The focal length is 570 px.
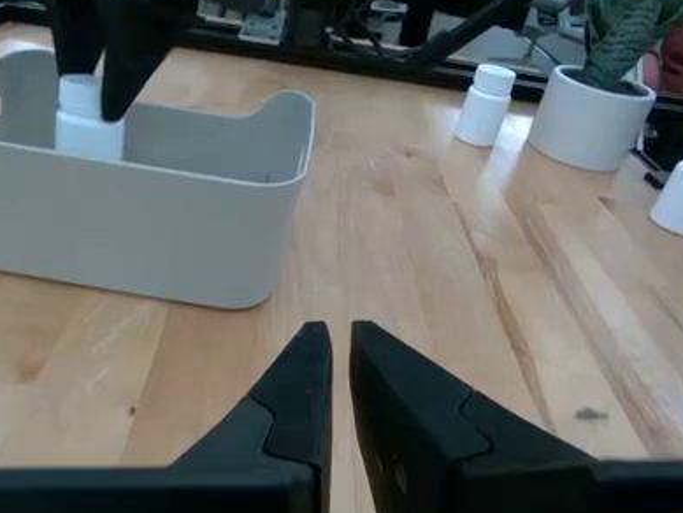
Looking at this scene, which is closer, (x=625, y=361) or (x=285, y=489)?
(x=285, y=489)

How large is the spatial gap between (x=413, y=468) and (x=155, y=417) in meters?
0.193

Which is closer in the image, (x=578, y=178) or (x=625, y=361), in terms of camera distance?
(x=625, y=361)

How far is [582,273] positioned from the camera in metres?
0.410

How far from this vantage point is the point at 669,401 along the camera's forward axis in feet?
1.039

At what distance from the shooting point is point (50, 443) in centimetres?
21.7

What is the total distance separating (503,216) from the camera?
45.6 centimetres

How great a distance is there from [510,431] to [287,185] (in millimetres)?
208

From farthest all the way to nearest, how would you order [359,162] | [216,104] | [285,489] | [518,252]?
1. [216,104]
2. [359,162]
3. [518,252]
4. [285,489]

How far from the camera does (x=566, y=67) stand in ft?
1.935

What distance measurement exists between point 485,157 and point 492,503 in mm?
532

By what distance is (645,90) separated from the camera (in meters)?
0.576

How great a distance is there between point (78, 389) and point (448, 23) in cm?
108.2

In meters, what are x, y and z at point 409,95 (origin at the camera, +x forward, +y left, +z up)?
(0.674, -0.079, 0.189)

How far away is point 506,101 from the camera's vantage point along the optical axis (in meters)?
0.559

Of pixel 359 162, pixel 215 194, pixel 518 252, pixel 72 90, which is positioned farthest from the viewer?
pixel 359 162

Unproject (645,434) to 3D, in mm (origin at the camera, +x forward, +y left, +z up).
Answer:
(293, -146, -86)

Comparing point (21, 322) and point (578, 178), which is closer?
point (21, 322)

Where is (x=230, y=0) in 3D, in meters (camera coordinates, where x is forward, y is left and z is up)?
(0.269, 0.054, 0.125)

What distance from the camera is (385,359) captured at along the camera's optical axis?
0.089 metres

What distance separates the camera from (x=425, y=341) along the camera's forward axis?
31.5 cm

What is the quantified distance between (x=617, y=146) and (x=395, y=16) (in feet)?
2.308

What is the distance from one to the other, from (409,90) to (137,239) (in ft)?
1.614
